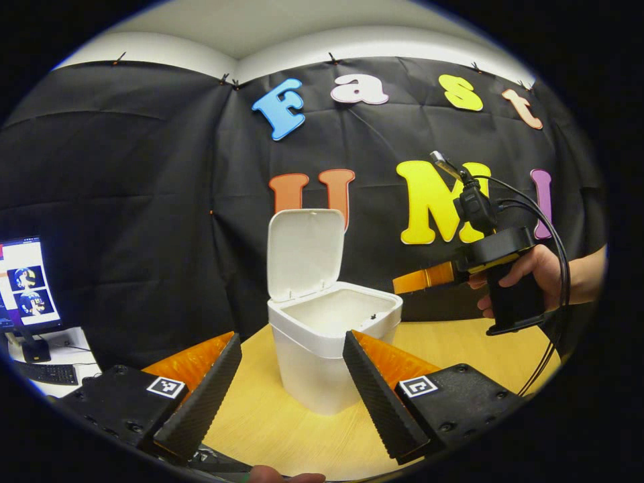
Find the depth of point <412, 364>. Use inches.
It's about 3.7 inches away.

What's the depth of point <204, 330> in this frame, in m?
Around 0.781 metres.

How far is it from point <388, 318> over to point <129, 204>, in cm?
Approximately 87.5 centimetres.

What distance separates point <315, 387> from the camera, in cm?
It's 32.2 centimetres away.

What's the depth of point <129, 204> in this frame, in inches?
About 20.6 inches.

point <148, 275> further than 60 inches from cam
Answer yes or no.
no

